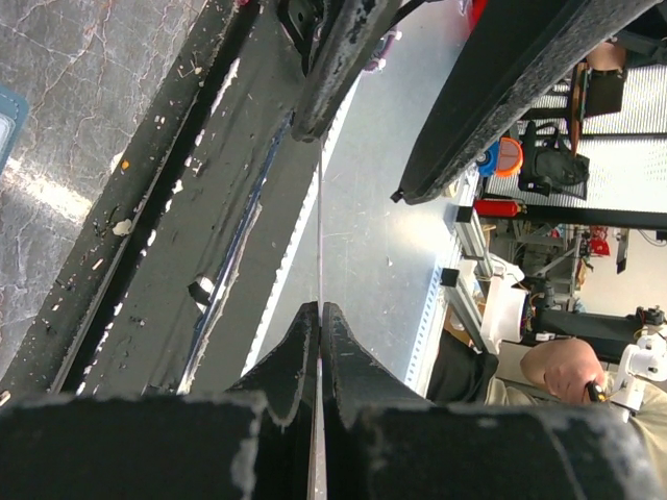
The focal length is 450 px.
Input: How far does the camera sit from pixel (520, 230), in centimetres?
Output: 480.7 centimetres
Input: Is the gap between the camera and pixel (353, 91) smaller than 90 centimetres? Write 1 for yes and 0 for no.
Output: 1
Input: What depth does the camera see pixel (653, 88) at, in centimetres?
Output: 345.6 centimetres
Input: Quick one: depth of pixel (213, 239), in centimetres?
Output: 28.3 centimetres
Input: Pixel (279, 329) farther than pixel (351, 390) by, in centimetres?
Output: 28.1 centimetres
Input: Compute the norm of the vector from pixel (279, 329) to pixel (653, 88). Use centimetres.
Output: 418.0 centimetres
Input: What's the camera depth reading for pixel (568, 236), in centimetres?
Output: 475.0 centimetres
